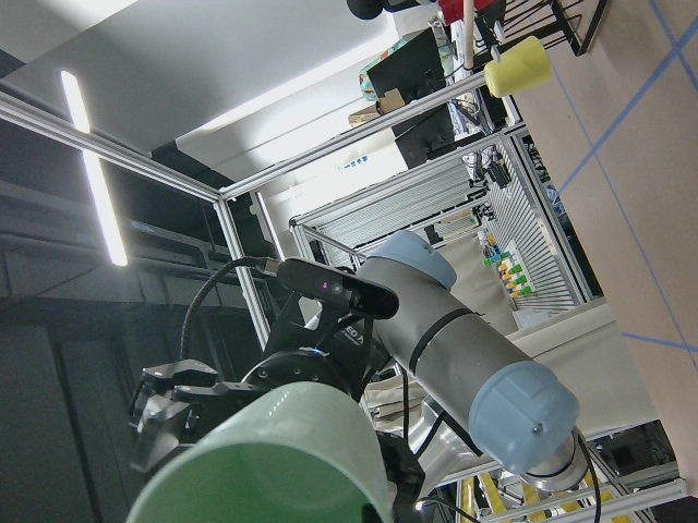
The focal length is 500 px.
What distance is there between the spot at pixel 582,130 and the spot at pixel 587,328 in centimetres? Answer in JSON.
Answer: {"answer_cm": 91.2}
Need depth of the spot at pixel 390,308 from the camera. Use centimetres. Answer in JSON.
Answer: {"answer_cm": 35.8}
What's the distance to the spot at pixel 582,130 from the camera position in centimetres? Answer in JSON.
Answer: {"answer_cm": 98.2}
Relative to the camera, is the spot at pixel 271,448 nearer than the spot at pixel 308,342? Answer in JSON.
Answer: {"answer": true}
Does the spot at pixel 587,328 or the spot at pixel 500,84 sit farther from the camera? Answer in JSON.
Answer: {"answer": "spot at pixel 587,328"}
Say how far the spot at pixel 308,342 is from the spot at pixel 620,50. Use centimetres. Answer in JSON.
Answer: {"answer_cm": 64.1}
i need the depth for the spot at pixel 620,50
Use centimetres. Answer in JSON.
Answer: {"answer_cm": 71.2}
